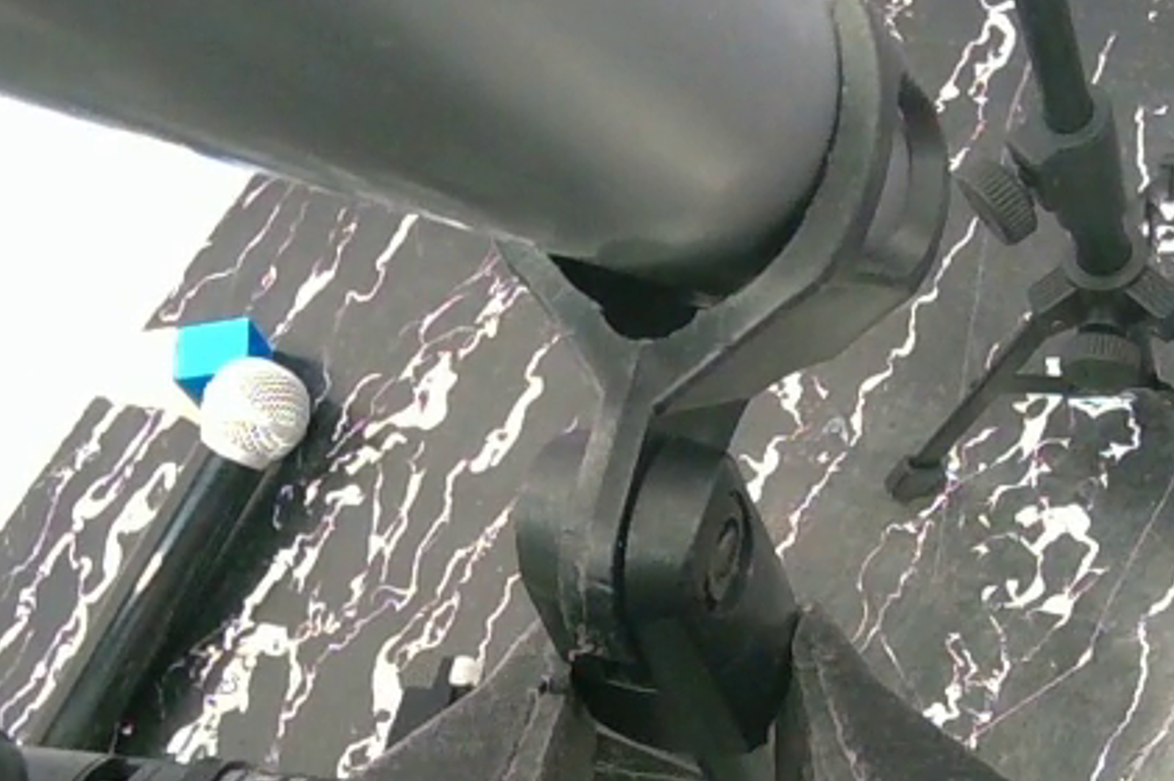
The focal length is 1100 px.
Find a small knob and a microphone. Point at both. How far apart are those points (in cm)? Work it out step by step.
Small knob: pixel (991, 185), depth ~ 25.2 cm
Microphone: pixel (255, 403), depth ~ 53.0 cm
Difference across the image ~ 28.5 cm
Depth difference = 53.0 - 25.2 = 27.8 cm
Distance = sqrt(difference across the image**2 + depth difference**2) = sqrt(28.5**2 + 27.8**2) = 39.8 cm
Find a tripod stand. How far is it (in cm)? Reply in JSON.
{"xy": [1108, 297], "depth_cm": 30.1}
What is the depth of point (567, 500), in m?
0.110
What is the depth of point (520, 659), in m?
0.117
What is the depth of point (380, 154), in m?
0.069
